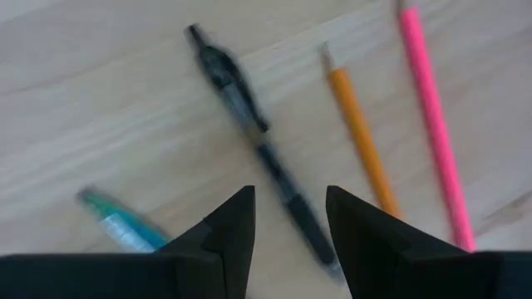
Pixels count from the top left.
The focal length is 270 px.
**Work out whether, in its camera frame, the gripper shifts up or down to point straight at the slim black plastic pen located at 259,149.**
Up

**How far past the fingertips, in the pointing direction, is the slim black plastic pen located at 259,149? (in centimetres)**
1.9 centimetres

**Operator question: is the slim black plastic pen located at 259,149 on the right of the gripper?**
No

